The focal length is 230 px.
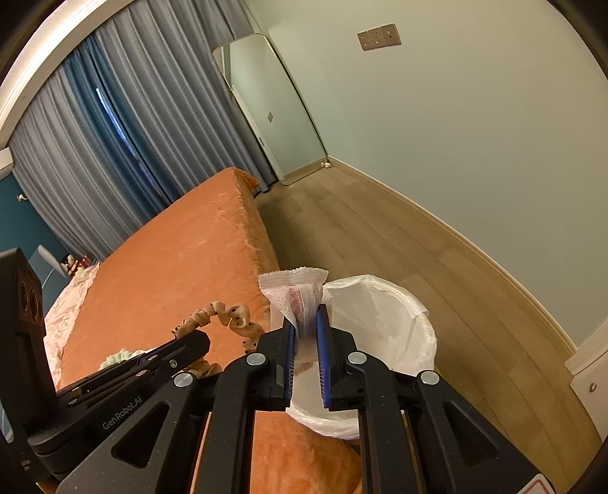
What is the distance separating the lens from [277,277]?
120 millimetres

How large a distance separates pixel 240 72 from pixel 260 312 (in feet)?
6.492

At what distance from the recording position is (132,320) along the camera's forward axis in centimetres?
66.1

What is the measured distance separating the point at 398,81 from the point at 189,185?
1.805 metres

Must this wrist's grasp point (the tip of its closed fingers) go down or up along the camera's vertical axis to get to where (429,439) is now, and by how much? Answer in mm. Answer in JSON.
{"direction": "down", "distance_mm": 19}

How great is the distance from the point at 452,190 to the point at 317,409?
937 millimetres

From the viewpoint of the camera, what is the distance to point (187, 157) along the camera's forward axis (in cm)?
170.9

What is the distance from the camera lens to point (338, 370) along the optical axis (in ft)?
0.260

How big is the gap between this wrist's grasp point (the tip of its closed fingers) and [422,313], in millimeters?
259

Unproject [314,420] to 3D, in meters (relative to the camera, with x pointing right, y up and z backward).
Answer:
(0.011, -0.215, -0.254)

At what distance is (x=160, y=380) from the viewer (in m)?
0.091

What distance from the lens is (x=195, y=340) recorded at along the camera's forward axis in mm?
142

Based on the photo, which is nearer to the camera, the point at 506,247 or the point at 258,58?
the point at 506,247

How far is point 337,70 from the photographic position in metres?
1.012

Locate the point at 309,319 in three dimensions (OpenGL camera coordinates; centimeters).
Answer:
(0.2, -3.2, -11.4)

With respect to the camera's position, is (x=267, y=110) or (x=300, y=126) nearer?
(x=267, y=110)

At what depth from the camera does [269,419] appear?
0.306 m

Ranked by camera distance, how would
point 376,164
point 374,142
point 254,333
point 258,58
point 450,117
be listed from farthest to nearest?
point 258,58 → point 376,164 → point 374,142 → point 450,117 → point 254,333

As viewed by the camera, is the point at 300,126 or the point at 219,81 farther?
the point at 300,126

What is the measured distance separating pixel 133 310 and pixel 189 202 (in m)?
0.760

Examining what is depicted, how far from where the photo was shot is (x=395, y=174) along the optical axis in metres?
1.198

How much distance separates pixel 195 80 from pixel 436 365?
2.343 metres

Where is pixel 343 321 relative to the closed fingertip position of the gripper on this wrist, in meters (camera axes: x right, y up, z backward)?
(0.075, -0.096, -0.327)

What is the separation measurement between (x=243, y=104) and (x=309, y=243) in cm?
133.3

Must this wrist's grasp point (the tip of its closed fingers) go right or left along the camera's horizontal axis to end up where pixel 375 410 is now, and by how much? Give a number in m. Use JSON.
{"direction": "right", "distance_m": 0.020}

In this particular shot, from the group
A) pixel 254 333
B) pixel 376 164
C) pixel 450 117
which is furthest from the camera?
pixel 376 164

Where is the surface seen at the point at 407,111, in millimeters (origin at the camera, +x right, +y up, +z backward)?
(427, 609, -791)
